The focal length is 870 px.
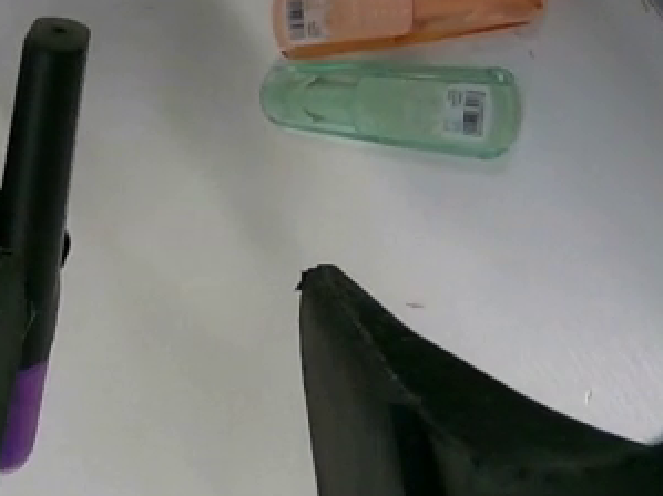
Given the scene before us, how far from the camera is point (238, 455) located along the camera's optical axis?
341 millimetres

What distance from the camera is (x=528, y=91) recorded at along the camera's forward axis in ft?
0.875

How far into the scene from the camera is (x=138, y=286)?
347 mm

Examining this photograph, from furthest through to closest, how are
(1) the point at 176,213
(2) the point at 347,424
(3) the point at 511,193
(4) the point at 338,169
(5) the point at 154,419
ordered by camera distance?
(5) the point at 154,419 > (1) the point at 176,213 > (4) the point at 338,169 > (3) the point at 511,193 > (2) the point at 347,424

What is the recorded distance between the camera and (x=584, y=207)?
26.7 centimetres

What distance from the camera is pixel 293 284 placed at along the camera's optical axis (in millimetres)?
315

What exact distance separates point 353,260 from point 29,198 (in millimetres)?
149

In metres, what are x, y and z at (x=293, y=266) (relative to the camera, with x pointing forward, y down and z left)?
(0.313, 0.006, 0.014)

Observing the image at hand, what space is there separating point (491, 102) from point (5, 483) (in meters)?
0.295

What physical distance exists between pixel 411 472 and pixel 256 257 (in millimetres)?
244

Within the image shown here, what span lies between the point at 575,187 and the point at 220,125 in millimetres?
124

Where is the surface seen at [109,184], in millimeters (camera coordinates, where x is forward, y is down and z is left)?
(344, -25, 90)

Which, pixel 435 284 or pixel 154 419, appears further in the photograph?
pixel 154 419

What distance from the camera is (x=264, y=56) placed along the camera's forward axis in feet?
0.992

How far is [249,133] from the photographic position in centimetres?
31.1

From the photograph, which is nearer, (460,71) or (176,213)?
(460,71)

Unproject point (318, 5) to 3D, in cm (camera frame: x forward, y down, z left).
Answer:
(27.6, -7.7, 0.4)

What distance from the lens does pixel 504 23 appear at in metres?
0.257

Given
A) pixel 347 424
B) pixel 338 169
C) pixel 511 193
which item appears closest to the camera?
pixel 347 424

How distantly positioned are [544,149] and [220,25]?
120 millimetres

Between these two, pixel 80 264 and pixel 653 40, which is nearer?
pixel 653 40

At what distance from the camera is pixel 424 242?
29.0 centimetres
